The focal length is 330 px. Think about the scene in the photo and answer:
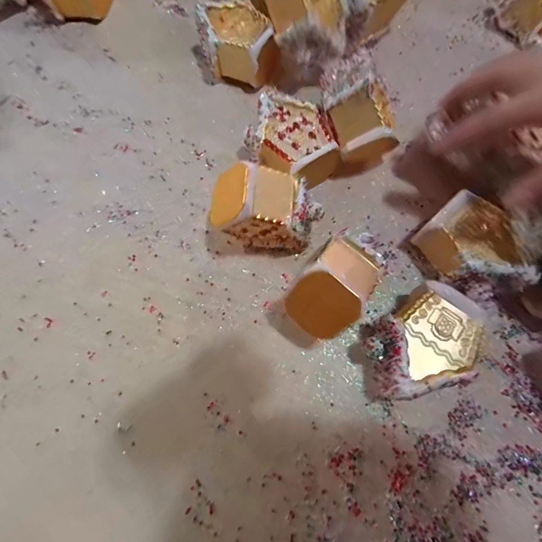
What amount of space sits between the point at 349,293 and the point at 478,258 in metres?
0.109

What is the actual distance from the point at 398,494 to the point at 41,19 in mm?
579

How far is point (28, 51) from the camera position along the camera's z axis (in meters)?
0.358

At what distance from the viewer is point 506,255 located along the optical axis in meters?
0.244

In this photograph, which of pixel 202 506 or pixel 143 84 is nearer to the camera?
pixel 202 506

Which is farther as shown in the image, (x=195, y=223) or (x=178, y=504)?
(x=195, y=223)

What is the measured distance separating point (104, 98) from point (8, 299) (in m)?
0.215

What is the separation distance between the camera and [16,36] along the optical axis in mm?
363

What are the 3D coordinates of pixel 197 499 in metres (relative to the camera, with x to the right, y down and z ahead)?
(-0.052, 0.161, 0.233)

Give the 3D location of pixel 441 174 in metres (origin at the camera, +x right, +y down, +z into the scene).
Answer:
(0.156, -0.088, 0.302)

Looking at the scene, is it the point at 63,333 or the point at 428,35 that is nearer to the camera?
the point at 63,333

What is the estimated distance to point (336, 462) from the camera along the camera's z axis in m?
0.240

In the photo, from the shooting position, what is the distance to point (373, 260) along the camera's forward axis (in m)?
0.228

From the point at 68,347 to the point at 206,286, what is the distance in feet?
0.388

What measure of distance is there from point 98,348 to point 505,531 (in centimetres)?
32.3

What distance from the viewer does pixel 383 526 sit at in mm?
228

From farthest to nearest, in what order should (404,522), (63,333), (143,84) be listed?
(143,84) > (63,333) > (404,522)

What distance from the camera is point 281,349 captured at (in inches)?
10.37

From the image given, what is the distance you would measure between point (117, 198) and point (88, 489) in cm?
23.2

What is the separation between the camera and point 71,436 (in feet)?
0.798

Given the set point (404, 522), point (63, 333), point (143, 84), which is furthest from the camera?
point (143, 84)

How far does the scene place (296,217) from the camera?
0.237 metres

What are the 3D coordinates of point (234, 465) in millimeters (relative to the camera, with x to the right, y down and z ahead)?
(-27, 140, 239)
